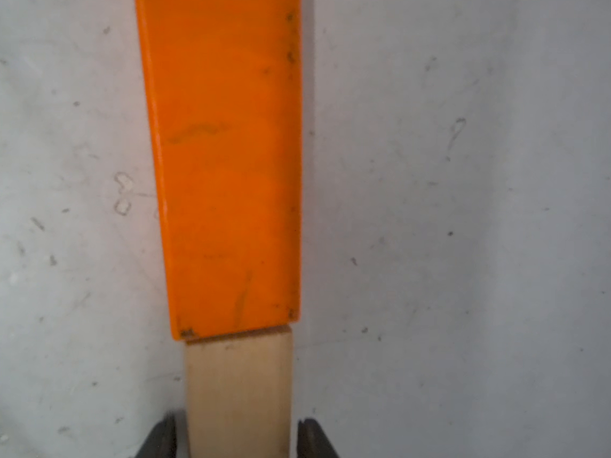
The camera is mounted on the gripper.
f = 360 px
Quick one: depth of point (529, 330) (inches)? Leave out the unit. 5
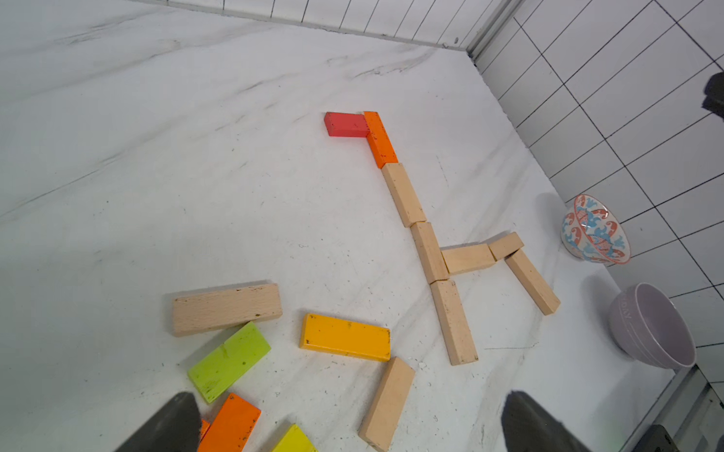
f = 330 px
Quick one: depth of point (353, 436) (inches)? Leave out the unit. 12
